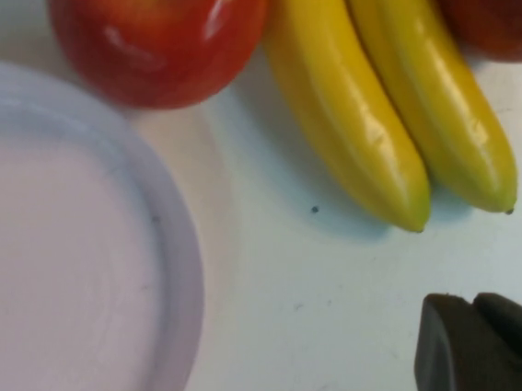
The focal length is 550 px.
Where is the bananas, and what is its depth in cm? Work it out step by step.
Position in the image: (377, 130)
Edges: (304, 132), (385, 93)
Size in pixels = sqrt((385 - 304)^2 + (132 - 93)^2) = 90 px
Real size ≈ 3.8 cm
Depth = focal length * real size / size in pixels = 550 * 3.8 / 90 = 23.2 cm
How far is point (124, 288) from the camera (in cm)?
25.4
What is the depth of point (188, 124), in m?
0.26
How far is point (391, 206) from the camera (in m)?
0.24
